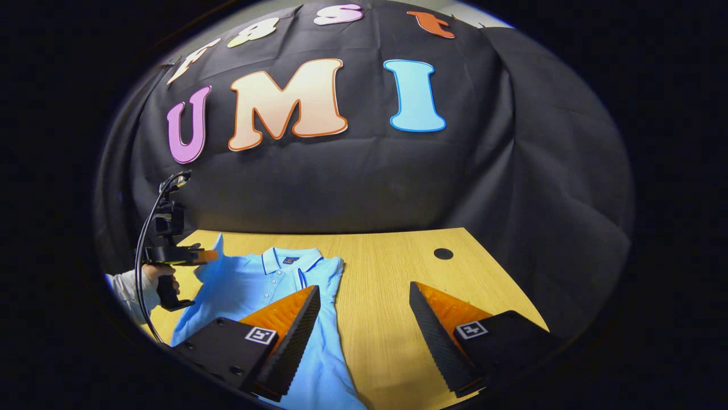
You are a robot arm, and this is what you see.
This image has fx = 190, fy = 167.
What's the distance from my viewpoint to the table located at (387, 267), in centimetres? Roughly is fine. Format: JSON
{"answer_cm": 41}
I'd like the distance from the camera to the shirt located at (250, 285). Measure in centimetres. Roughly is fine. Format: JSON
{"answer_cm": 33}
Check: point (427, 277) nearer than 20 cm to camera? Format: JSON
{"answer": false}
Tell me the distance from the viewpoint to point (231, 263). Measure in centimetres. Roughly is fine. Format: JSON
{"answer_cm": 39}
What's the distance to point (236, 156) from the camera position, in centimetres? Roughly is fine. Format: JSON
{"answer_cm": 43}
In this picture, how far from the camera is point (268, 236), in centimetres? Roughly is fine. Format: JSON
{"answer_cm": 57}
Judge whether point (355, 268) lies more than 20 cm away from the camera. Format: JSON
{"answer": true}
What's the depth to point (392, 255), in centimetres? Roughly is fine. Format: JSON
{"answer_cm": 46}
